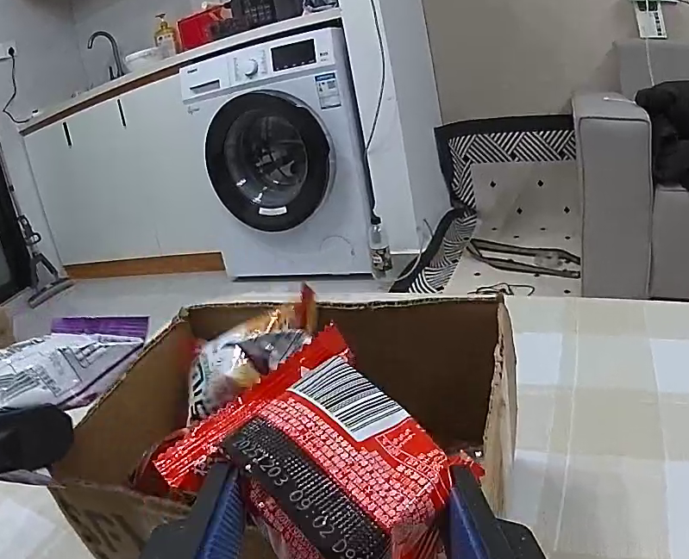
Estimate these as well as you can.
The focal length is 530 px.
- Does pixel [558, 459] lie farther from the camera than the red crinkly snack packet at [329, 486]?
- Yes.
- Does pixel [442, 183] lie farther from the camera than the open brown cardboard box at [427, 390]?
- Yes.
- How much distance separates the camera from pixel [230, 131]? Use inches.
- 78.4 inches.
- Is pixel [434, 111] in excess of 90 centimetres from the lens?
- Yes.
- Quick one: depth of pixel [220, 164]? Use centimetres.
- 204.9 centimetres.
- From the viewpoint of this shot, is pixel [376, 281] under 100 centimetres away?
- No.
